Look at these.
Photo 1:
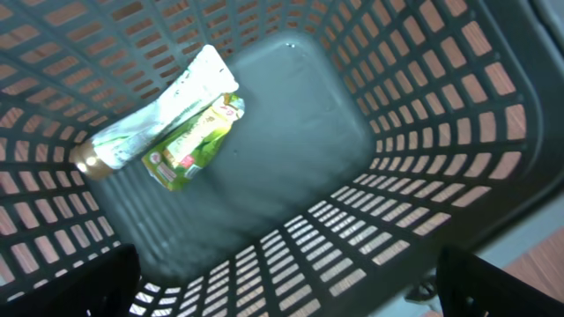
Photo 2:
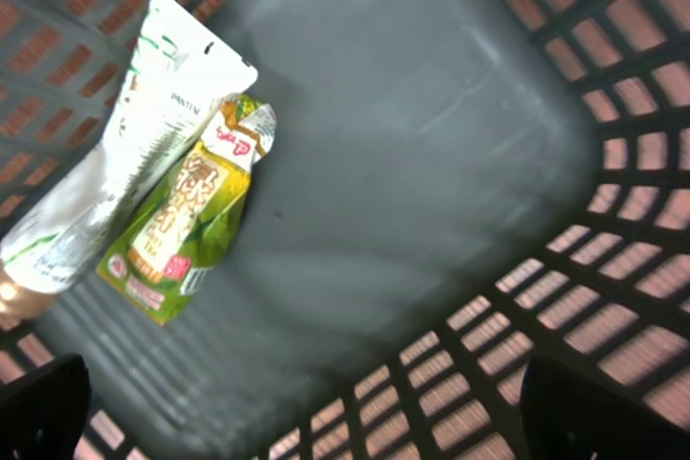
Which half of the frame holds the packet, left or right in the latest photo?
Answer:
left
